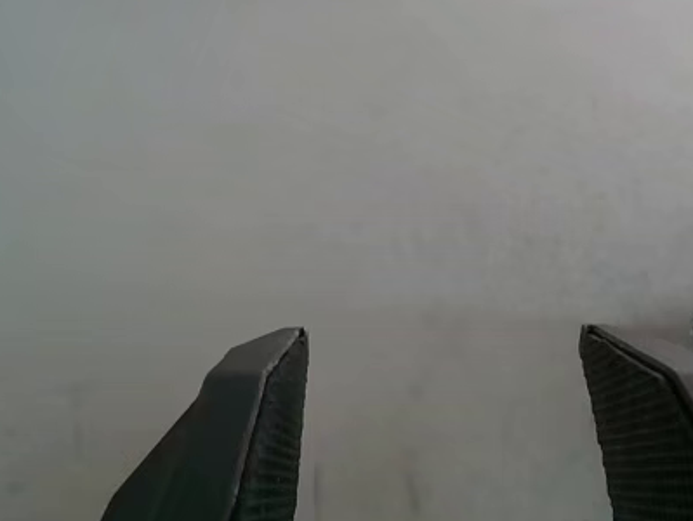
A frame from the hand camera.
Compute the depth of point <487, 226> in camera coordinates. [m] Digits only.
0.207

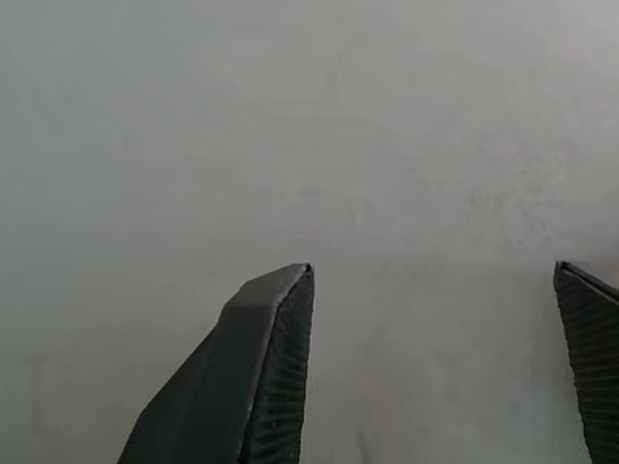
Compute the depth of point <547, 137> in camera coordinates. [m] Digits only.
0.216

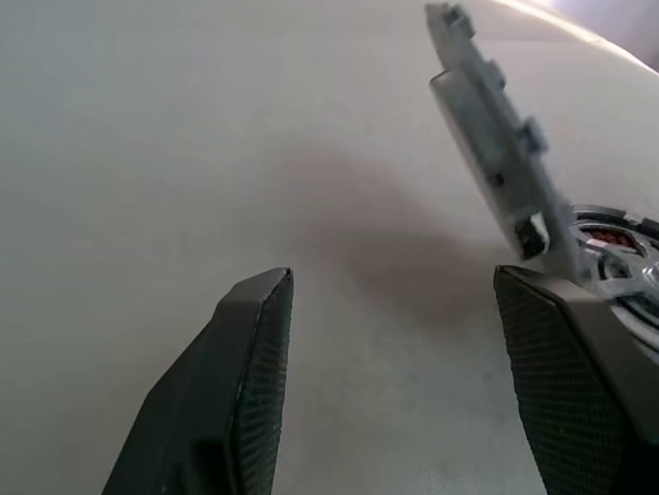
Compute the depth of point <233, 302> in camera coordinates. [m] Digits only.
0.079

